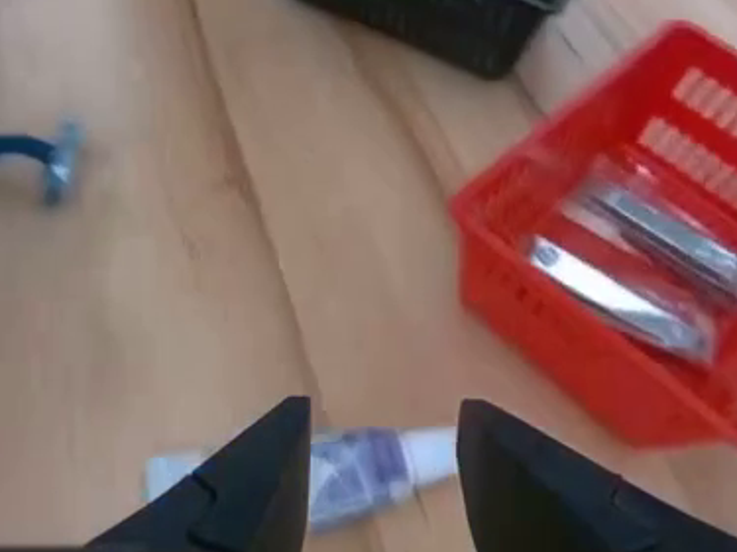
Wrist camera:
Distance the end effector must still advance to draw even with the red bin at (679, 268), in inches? 6.0 inches
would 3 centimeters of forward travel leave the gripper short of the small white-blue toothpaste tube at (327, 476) yes
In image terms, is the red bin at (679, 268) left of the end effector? no
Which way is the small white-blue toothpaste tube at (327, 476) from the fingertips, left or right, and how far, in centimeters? 1.4 centimeters to the left
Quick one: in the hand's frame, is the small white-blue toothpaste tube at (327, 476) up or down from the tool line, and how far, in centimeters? 6.0 centimeters down
